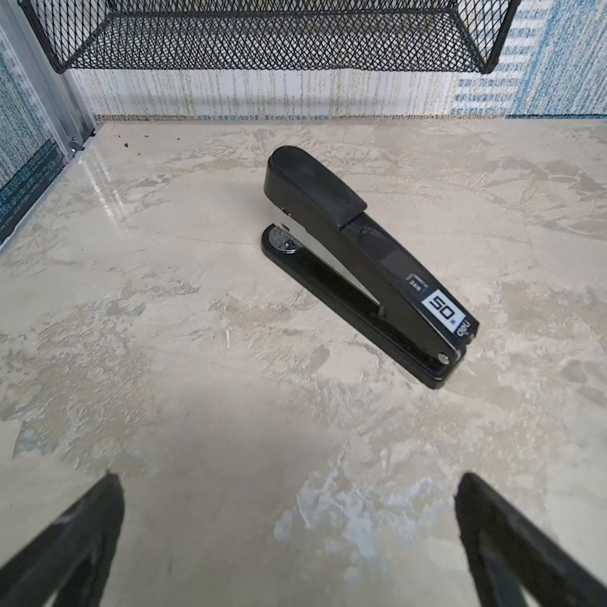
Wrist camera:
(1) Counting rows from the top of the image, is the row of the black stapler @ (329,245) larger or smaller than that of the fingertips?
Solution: smaller
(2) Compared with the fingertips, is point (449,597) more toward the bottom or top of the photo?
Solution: bottom
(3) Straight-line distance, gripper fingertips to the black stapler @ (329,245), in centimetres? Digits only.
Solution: 12
